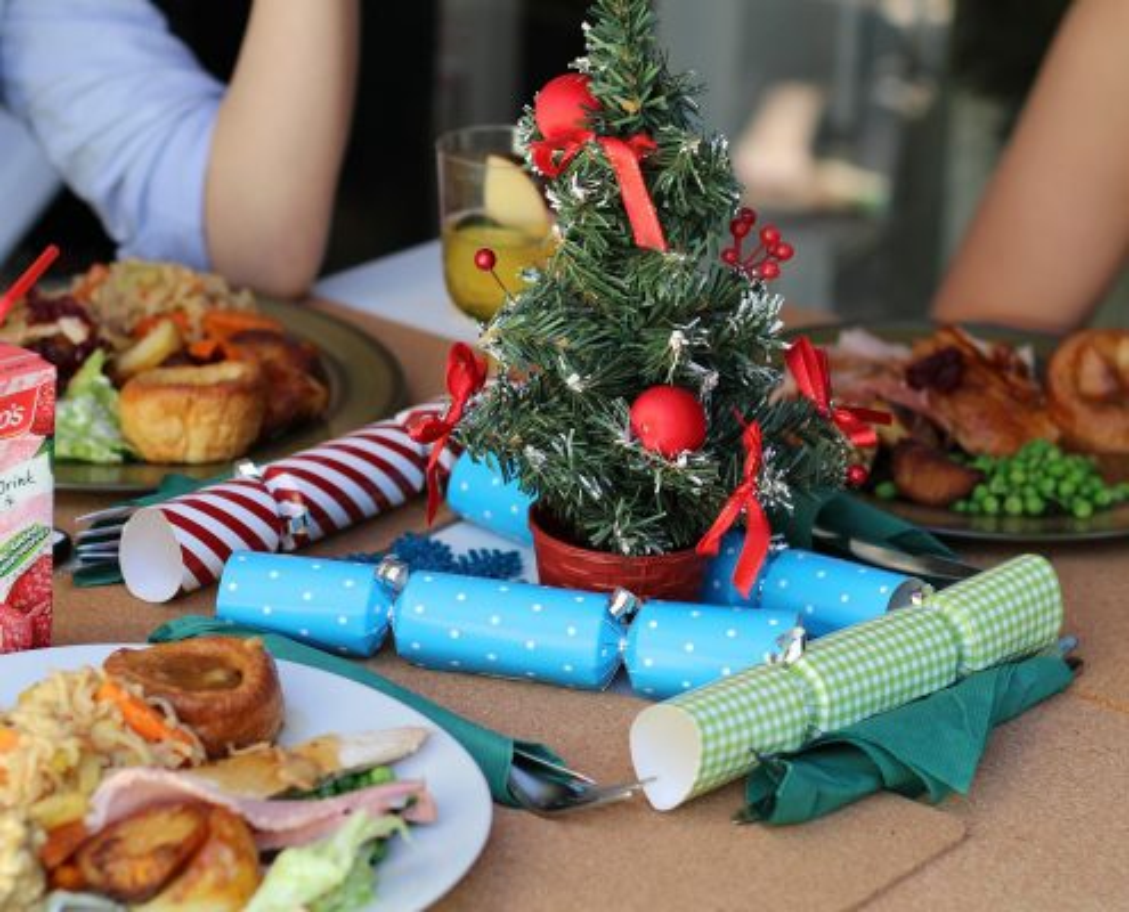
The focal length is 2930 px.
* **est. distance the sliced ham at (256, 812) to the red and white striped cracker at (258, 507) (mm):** 304
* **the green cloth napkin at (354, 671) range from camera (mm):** 1187
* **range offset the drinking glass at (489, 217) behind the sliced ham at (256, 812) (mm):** 536
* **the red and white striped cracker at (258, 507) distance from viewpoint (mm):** 1320
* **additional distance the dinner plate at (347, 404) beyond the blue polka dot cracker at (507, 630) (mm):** 296
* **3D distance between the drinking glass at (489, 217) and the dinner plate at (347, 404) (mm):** 144
